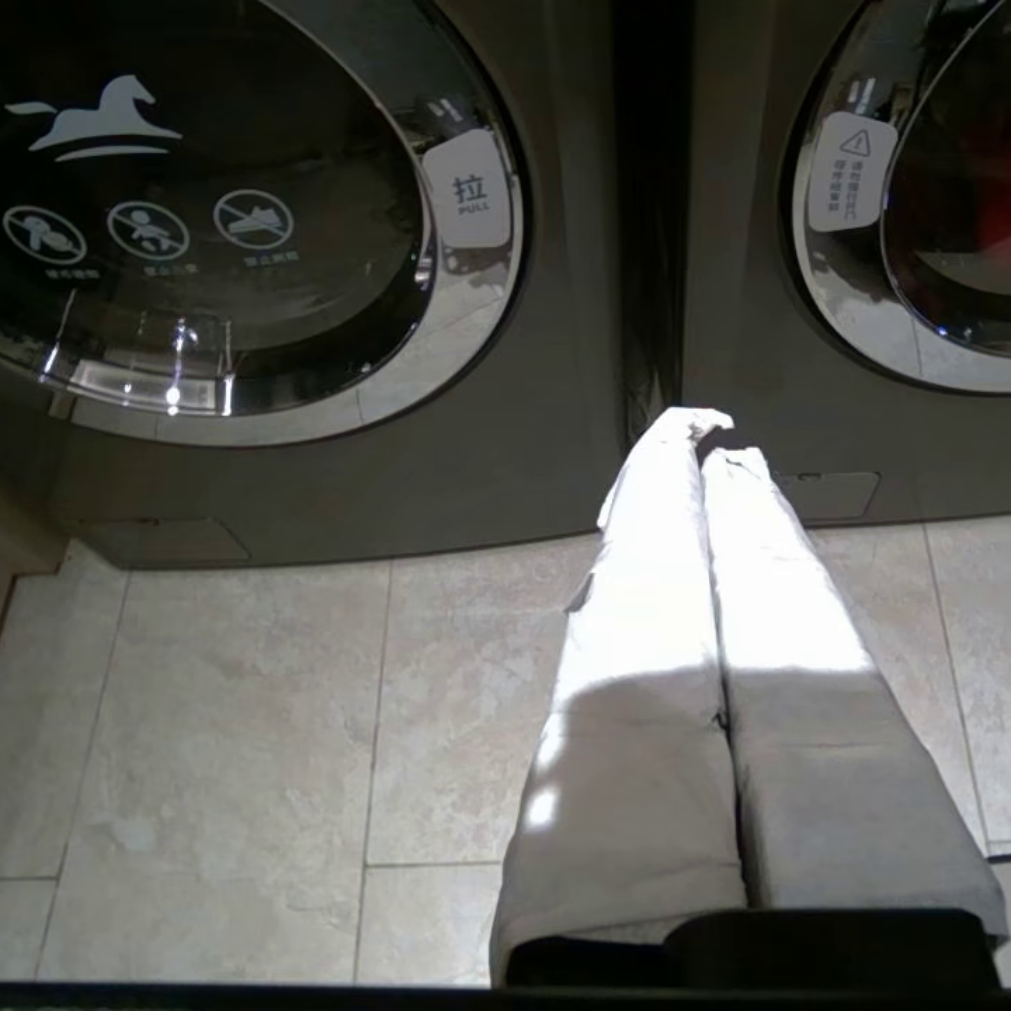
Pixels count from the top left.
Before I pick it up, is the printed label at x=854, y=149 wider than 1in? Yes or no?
yes
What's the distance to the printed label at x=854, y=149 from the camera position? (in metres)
0.636
